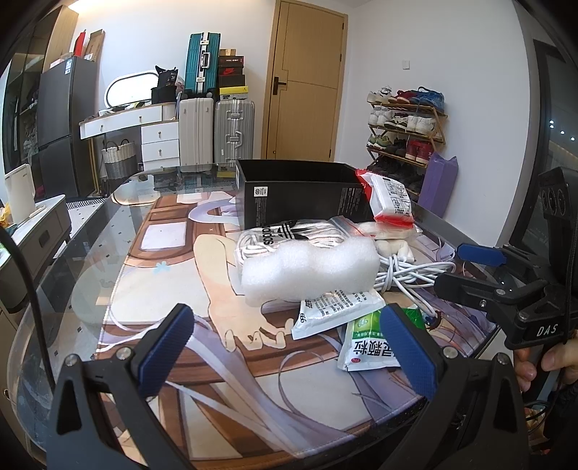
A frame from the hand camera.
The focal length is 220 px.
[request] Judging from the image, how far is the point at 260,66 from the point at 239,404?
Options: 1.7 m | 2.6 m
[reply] 2.6 m
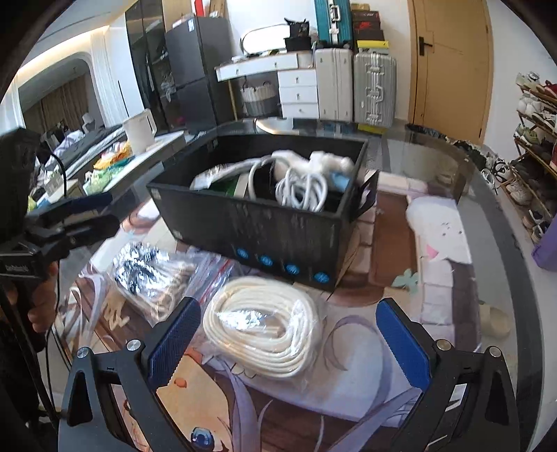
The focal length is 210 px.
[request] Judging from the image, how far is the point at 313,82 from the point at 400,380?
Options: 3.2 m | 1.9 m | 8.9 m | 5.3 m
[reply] 1.9 m
